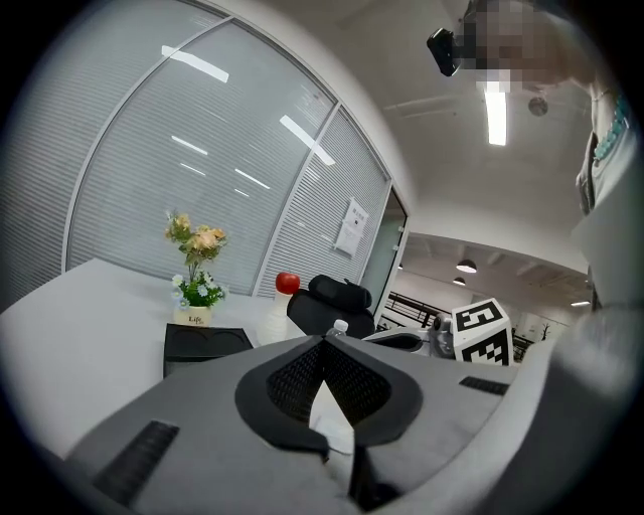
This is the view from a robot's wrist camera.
<question>How far does the camera sit from point column 394, row 268?</question>
<answer>about 7.7 ft</answer>
<question>Camera distance of point column 244, row 258?</question>
<answer>about 2.7 ft</answer>
<question>Estimate depth: point column 436, row 208.</question>
<answer>about 7.2 ft</answer>
<question>closer to camera: point column 198, row 269 or point column 324, row 176?</question>
<answer>point column 198, row 269</answer>
